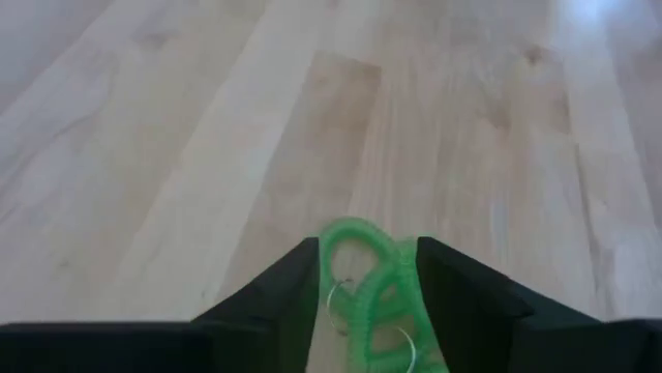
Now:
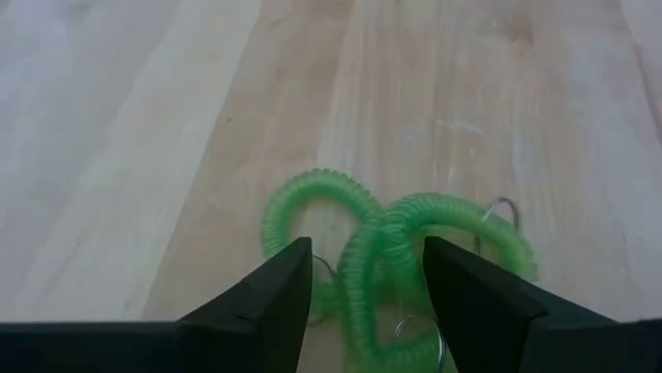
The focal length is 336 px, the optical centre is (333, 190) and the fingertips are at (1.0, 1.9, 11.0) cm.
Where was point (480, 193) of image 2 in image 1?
[465, 241]
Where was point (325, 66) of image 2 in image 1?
[358, 125]
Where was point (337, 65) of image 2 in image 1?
[367, 125]
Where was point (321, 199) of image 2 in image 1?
[352, 239]
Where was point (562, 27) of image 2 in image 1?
[529, 122]
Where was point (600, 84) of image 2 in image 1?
[550, 168]
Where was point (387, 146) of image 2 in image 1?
[401, 197]
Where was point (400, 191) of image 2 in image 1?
[410, 233]
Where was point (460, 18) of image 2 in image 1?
[460, 104]
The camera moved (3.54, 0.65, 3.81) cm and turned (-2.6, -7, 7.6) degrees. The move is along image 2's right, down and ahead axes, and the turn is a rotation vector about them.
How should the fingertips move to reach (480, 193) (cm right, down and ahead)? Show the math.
In image 1: (465, 241)
Lens distortion: small
Corrected for the turn = (465, 241) rotated by (2.6, 7, -7.6) degrees = (519, 206)
Disparity in x = 519 - 480 = 39 px
Pixels from centre = 519 - 333 = 186 px
Depth = (focal length × move right - pixels from centre × move ahead) / disparity = (336 × 3.54 - 186 × 3.81) / 39 = (1189.44 - 708.66) / 39 = 480.78 / 39 = 12.3 cm
Right of the camera = (x - centre x) × depth / focal length = (480 - 333) × 12.3 / 336 = 5.4 cm
Down from the camera = (y - centre y) × depth / focal length = (193 - 190) × 12.3 / 336 = 0.1 cm
Offset = (right, down, depth) - fingertips = (5.4, 0.1, 12.3) - (1.0, 1.9, 11.0) = (4.4, -1.8, 1.3) cm
Between the fingers? no
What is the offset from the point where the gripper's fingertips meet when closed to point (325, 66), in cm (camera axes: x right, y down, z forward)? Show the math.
In image 1: (358, 125)
Lens distortion: small
Corrected for the turn = (358, 125) rotated by (2.6, 7, -7.6) degrees = (390, 102)
Disparity in x = 390 - 325 = 65 px
Pixels from centre = 390 - 333 = 57 px
Depth = (focal length × move right - pixels from centre × move ahead) / disparity = (336 × 3.54 - 57 × 3.81) / 65 = (1189.44 - 217.17) / 65 = 972.27 / 65 = 15.0 cm
Right of the camera = (x - centre x) × depth / focal length = (325 - 333) × 15.0 / 336 = -0.4 cm
Down from the camera = (y - centre y) × depth / focal length = (66 - 190) × 15.0 / 336 = -5.5 cm
Offset = (right, down, depth) - fingertips = (-0.4, -5.5, 15.0) - (1.0, 1.9, 11.0) = (-1.4, -7.4, 4.0) cm
Between the fingers? no
